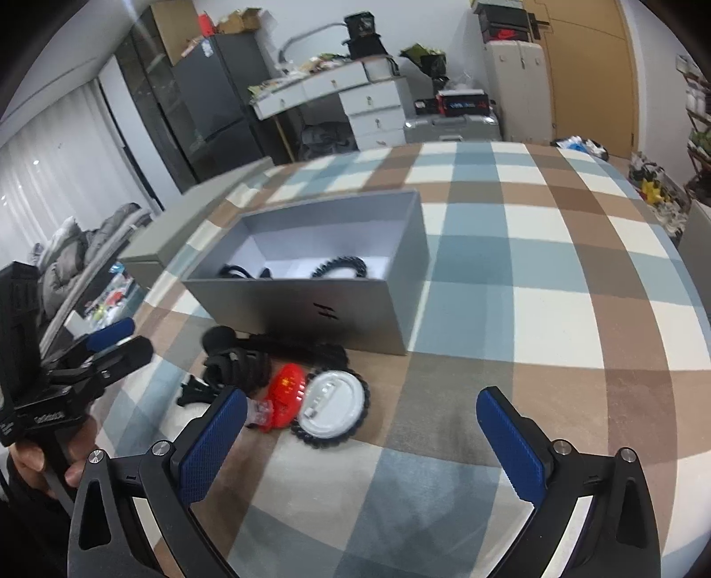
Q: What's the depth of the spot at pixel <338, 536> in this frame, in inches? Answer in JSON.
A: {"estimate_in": 4.1}
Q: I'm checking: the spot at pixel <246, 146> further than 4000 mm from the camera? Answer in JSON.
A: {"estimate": false}
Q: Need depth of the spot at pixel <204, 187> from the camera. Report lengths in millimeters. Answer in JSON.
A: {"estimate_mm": 603}
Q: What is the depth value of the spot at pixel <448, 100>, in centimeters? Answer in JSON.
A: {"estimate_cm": 94.9}
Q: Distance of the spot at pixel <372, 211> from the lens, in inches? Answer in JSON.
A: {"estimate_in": 8.0}
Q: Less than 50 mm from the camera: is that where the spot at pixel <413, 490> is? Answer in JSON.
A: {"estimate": false}
